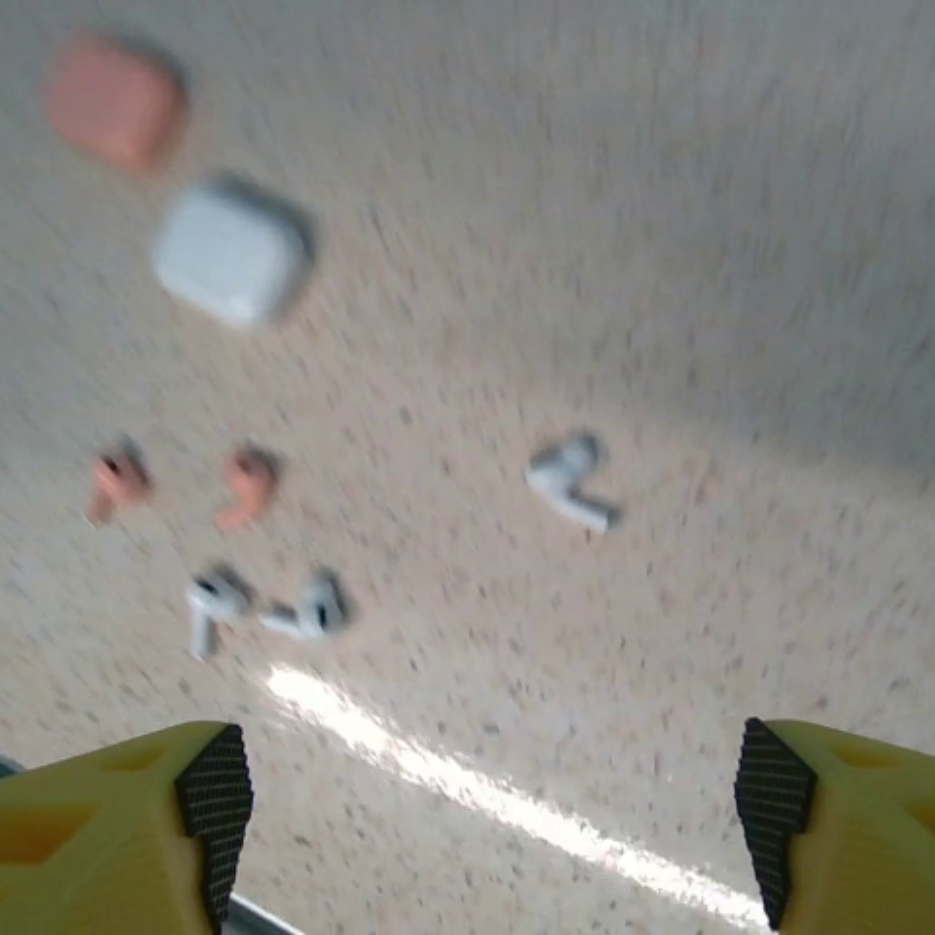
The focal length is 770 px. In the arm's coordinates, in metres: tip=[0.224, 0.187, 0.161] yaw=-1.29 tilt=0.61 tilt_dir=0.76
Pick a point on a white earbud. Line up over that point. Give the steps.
White earbud: at (569, 482)
Spot straight below the gripper: (641, 620)
Offset right in the image: about -0.021 m
Offset up in the image: about 0.045 m
Image right, in the arm's axes = (cos(yaw), sin(yaw)) = (cos(-1.29), sin(-1.29)) = (0.277, -0.961)
Image up, in the arm's axes = (-sin(yaw), cos(yaw)) = (0.961, 0.277)
Move = offset right * image right + offset up * image up = -0.021 * (0.277, -0.961) + 0.045 * (0.961, 0.277) = (0.037, 0.033) m
New position = tip + move = (0.224, 0.187) + (0.037, 0.033) = (0.261, 0.220) m
Distance to move = sqrt(0.037^2 + 0.033^2) = 0.050 m
Already lined up (within 0.02 m)? 0.050 >= 0.02, so no
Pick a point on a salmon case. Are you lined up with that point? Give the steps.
Salmon case: at (113, 102)
Spot straight below the gripper: (641, 620)
Offset right in the image: about -0.196 m
Offset up in the image: about 0.197 m
Image right, in the arm's axes = (cos(yaw), sin(yaw)) = (cos(-1.29), sin(-1.29)) = (0.277, -0.961)
Image up, in the arm's axes = (-sin(yaw), cos(yaw)) = (0.961, 0.277)
Move = offset right * image right + offset up * image up = -0.196 * (0.277, -0.961) + 0.197 * (0.961, 0.277) = (0.135, 0.243) m
New position = tip + move = (0.224, 0.187) + (0.135, 0.243) = (0.359, 0.430) m
Distance to move = sqrt(0.135^2 + 0.243^2) = 0.278 m
Lined up (within 0.02 m)? 0.278 >= 0.02, so no
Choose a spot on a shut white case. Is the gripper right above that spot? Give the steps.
Shut white case: at (230, 250)
Spot straight below the gripper: (641, 620)
Offset right in the image: about -0.140 m
Offset up in the image: about 0.130 m
Image right, in the arm's axes = (cos(yaw), sin(yaw)) = (cos(-1.29), sin(-1.29)) = (0.277, -0.961)
Image up, in the arm's axes = (-sin(yaw), cos(yaw)) = (0.961, 0.277)
Move = offset right * image right + offset up * image up = -0.140 * (0.277, -0.961) + 0.130 * (0.961, 0.277) = (0.086, 0.171) m
New position = tip + move = (0.224, 0.187) + (0.086, 0.171) = (0.310, 0.358) m
Distance to move = sqrt(0.086^2 + 0.171^2) = 0.191 m
Lined up (within 0.02 m)? 0.191 >= 0.02, so no
